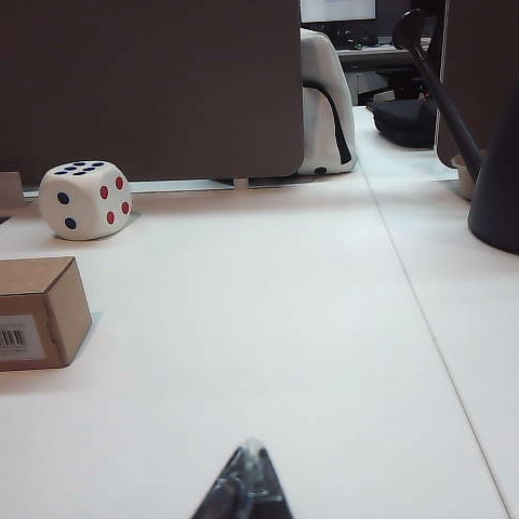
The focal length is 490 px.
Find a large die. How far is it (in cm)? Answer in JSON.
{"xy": [85, 197], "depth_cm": 58.7}
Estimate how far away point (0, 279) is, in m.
0.381
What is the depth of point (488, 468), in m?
0.288
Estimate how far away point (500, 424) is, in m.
0.318
